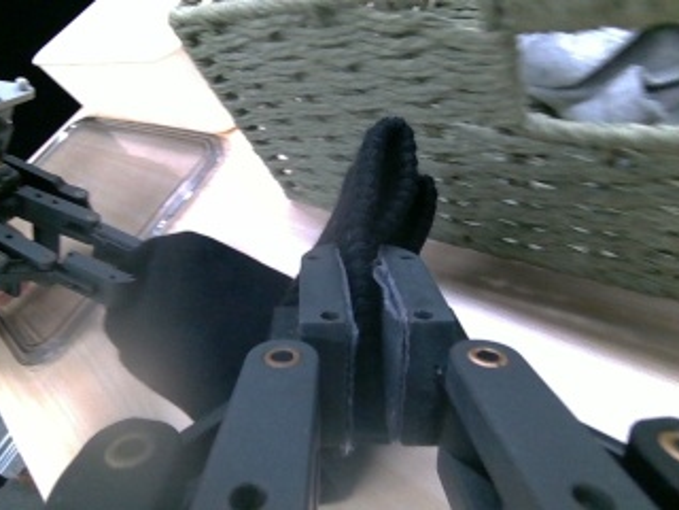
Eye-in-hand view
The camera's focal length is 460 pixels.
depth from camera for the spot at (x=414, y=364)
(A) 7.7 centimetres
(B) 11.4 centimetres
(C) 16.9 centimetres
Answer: (A)
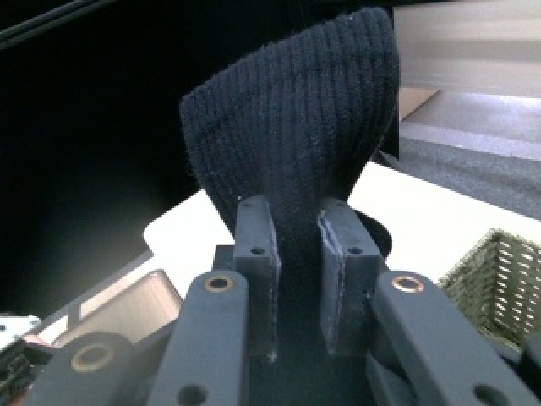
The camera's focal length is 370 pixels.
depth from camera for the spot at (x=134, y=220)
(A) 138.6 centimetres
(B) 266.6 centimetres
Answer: (A)
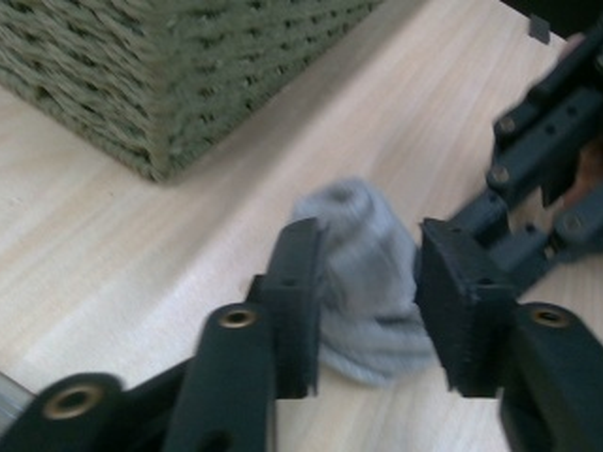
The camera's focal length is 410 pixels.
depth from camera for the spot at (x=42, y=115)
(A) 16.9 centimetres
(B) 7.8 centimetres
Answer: (A)
